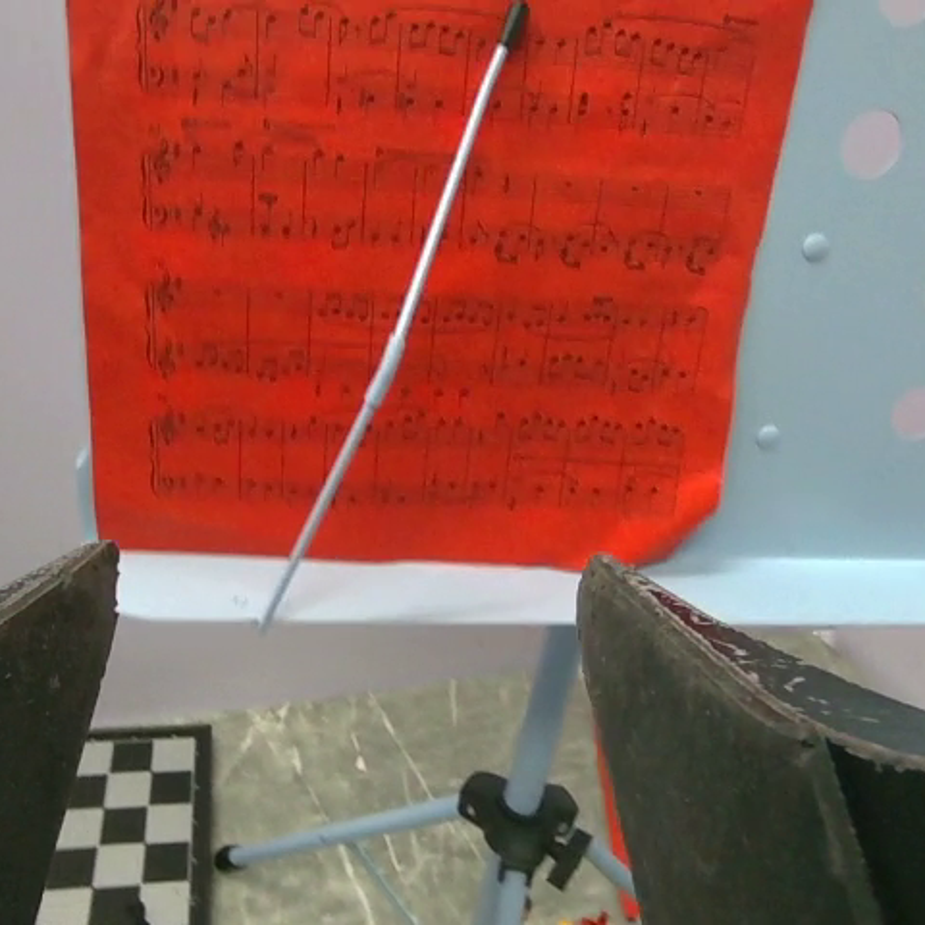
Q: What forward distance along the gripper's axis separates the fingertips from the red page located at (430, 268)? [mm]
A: The red page located at (430, 268): 128 millimeters.
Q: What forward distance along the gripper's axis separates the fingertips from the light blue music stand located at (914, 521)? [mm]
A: The light blue music stand located at (914, 521): 100 millimeters.
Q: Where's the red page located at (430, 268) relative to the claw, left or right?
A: The red page located at (430, 268)? right.
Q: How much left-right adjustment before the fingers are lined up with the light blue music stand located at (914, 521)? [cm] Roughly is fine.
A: Approximately 20 centimeters right.
